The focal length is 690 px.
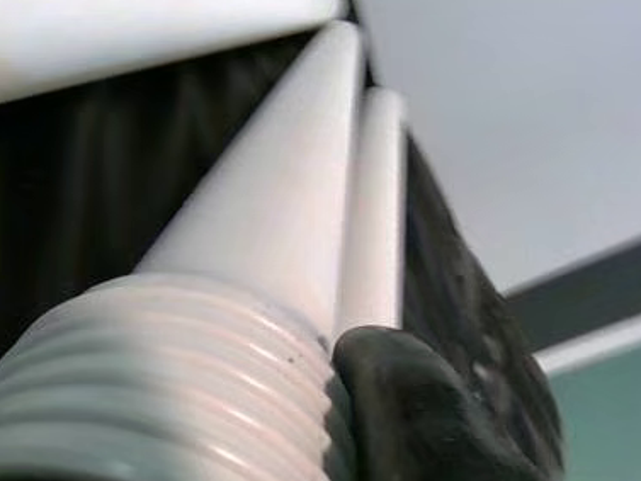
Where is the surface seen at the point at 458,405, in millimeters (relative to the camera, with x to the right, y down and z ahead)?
(14, 16, 69)

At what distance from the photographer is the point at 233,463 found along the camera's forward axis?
0.060 m

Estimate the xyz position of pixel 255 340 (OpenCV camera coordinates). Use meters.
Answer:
(-0.007, 0.011, 0.077)

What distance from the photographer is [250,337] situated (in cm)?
7.7

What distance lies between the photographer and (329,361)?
0.283 feet

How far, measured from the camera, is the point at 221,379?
68 mm

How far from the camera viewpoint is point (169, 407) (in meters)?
0.063

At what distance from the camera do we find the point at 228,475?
0.194 feet

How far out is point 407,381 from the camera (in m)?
0.073

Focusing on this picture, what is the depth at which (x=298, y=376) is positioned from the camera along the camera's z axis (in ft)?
0.252

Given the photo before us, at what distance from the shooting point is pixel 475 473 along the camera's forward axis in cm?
6.1

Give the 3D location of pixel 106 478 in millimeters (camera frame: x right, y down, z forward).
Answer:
(-18, 20, 56)
